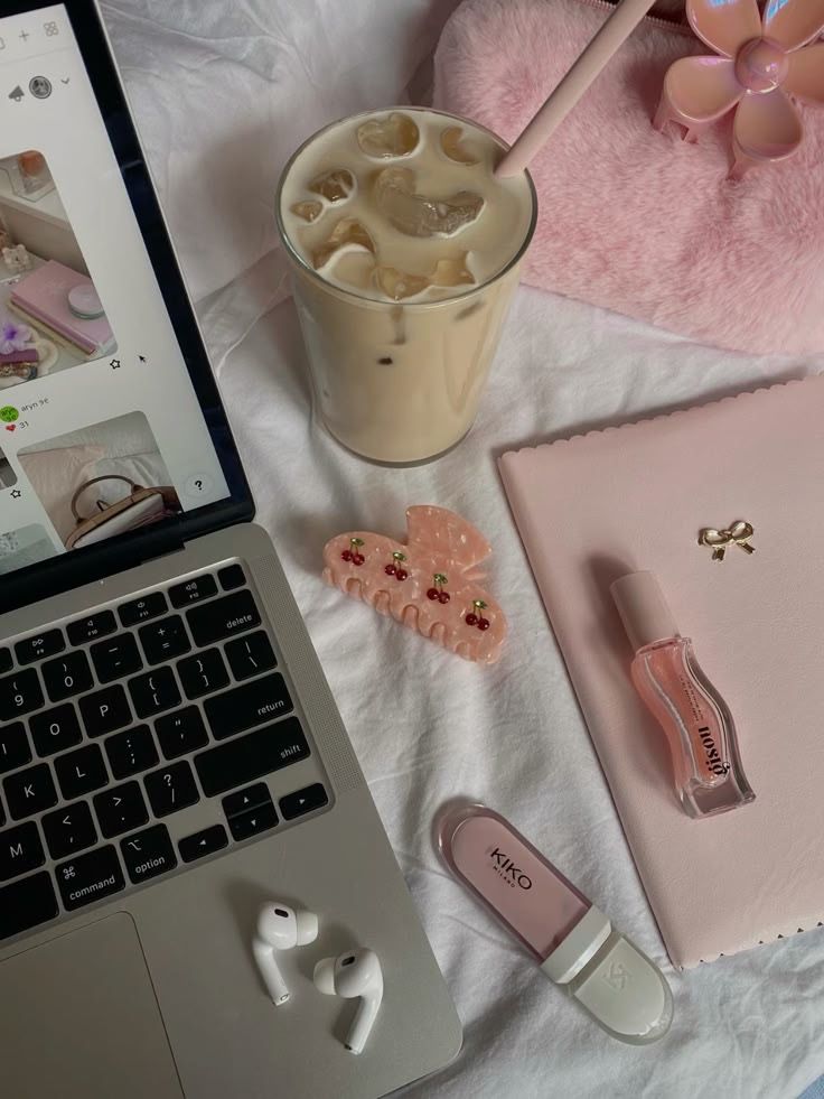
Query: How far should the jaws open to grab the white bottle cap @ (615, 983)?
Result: 2.6 centimeters
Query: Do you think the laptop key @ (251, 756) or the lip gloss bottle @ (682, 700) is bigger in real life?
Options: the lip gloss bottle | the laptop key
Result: the lip gloss bottle
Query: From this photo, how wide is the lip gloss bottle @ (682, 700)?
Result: 2.3 centimeters
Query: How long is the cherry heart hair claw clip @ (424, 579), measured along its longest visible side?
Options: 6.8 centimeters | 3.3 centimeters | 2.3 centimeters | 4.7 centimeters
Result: 6.8 centimeters
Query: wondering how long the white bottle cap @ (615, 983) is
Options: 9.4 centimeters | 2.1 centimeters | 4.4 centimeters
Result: 4.4 centimeters
